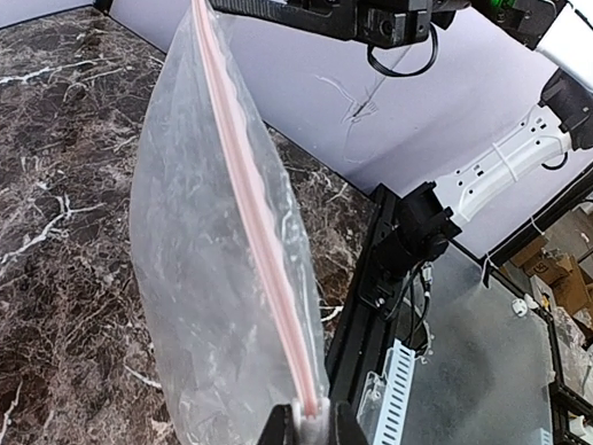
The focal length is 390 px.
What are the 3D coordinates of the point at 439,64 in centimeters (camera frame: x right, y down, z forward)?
(24.4, -26.8, 60.4)

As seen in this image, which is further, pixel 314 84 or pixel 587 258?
pixel 587 258

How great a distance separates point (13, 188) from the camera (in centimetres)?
35.1

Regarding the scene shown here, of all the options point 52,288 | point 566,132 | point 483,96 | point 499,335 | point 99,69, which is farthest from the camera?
point 499,335

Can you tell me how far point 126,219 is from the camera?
0.41 metres

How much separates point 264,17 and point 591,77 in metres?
0.37

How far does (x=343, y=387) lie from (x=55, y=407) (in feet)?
1.00

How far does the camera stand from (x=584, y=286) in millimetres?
2621

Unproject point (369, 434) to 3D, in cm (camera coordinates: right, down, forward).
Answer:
(8.1, 23.8, 39.4)

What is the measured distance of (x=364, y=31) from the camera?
0.586 ft

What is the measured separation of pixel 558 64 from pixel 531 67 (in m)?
0.31

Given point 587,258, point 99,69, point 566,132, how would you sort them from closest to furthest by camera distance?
point 566,132 → point 99,69 → point 587,258

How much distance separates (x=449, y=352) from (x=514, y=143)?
322 mm

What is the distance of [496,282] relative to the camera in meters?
0.77

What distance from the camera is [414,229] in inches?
19.91

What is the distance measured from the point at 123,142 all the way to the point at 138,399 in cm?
32.7

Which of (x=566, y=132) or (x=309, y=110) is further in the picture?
(x=309, y=110)

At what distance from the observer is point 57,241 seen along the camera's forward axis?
351 millimetres

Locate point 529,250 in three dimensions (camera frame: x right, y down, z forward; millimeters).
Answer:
(1875, 239, 2792)

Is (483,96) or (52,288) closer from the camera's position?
(52,288)

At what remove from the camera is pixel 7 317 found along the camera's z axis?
27.8 cm

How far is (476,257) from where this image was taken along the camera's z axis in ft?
2.56

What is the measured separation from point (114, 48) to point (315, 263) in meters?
0.51
